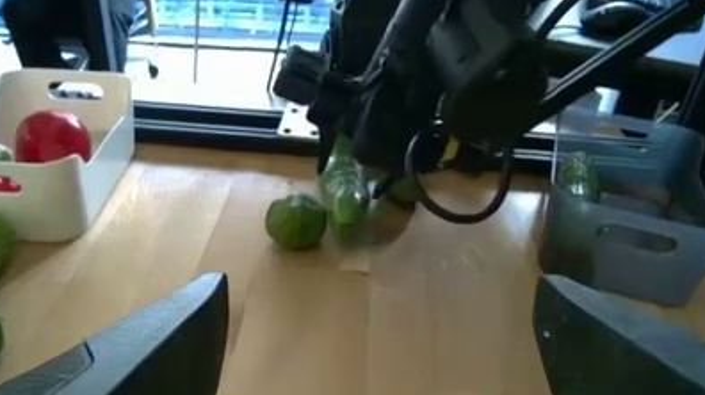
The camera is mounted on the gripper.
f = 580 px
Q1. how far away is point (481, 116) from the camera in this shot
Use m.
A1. 0.347 meters

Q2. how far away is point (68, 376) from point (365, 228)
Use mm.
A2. 473 millimeters

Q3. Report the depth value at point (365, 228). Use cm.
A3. 53.5 centimeters

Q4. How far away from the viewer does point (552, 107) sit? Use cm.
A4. 60.9 centimeters

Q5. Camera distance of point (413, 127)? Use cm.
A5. 40.7 centimeters

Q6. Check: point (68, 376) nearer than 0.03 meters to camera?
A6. No

